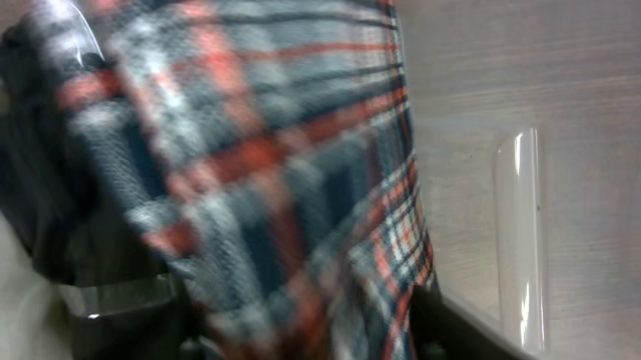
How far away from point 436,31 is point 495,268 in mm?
166

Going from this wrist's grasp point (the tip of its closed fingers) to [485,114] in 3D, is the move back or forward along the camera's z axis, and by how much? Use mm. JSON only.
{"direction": "forward", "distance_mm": 115}

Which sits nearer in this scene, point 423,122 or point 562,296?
point 423,122

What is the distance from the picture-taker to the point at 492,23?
20.1cm

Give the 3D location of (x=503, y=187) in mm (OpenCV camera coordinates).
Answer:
(126, 6, 219)

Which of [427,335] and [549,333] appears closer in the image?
[427,335]

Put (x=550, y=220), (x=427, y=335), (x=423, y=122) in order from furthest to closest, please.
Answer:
(x=550, y=220), (x=423, y=122), (x=427, y=335)

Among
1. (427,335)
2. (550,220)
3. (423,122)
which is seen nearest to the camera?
(427,335)

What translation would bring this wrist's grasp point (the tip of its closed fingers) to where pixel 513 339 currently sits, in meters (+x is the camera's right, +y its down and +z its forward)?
(0.146, 0.085, 0.144)

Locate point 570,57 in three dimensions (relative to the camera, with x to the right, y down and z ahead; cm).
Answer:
(16.5, -7.9, 21.0)

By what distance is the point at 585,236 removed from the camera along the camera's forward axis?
0.232 metres

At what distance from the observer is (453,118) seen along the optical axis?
0.682ft

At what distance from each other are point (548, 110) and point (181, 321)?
0.245m

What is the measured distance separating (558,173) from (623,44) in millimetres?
92

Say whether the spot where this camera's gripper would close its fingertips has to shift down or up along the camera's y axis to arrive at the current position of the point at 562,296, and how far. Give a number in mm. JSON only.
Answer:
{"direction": "down", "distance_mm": 52}

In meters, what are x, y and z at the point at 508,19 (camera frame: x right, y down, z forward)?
(0.119, -0.100, 0.202)

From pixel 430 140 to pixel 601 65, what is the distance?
0.413 feet

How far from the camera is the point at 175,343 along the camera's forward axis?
2.32 inches

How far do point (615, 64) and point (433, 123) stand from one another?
13.0 centimetres

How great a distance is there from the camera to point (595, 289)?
0.240m

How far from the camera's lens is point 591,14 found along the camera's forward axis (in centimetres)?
20.7

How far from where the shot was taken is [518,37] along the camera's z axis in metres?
0.204

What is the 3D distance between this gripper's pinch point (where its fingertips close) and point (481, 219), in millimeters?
169

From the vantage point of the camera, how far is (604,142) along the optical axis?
0.728 ft

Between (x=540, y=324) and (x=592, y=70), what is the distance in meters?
0.183

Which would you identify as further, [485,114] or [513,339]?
[513,339]

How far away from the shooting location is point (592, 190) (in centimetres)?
22.7
